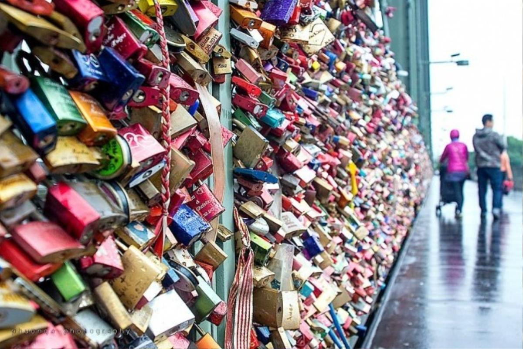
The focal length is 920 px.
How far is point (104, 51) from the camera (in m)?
0.584
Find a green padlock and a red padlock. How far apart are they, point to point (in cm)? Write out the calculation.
Green padlock: pixel (58, 105), depth ≈ 54.3 cm
Red padlock: pixel (46, 242), depth ≈ 52.9 cm
Offset in the image plane ≈ 8.0 cm
Depth offset = 54.3 - 52.9 = 1.4 cm
Straight-line distance = √(offset in the image plane² + depth offset²) = √(8.0² + 1.4²) = 8.1 cm
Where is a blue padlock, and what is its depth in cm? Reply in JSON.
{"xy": [117, 80], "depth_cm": 58.6}
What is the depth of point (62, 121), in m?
0.541
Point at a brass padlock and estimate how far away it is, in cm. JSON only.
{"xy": [135, 277], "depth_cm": 61.2}
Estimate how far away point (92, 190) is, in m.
0.571
